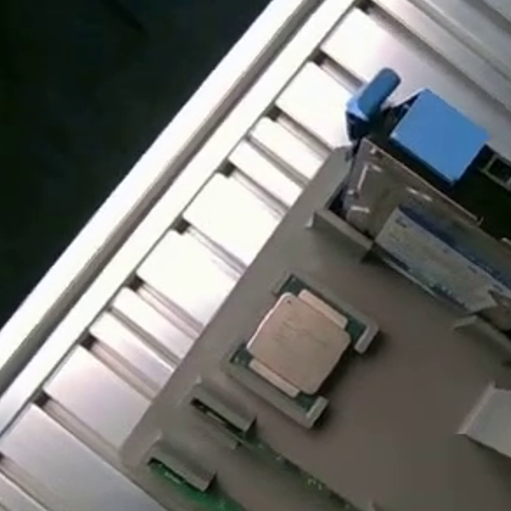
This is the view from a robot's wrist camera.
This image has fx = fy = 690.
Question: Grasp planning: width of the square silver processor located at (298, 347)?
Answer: I'd estimate 0.044 m.

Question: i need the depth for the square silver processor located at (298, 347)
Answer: About 0.353 m.

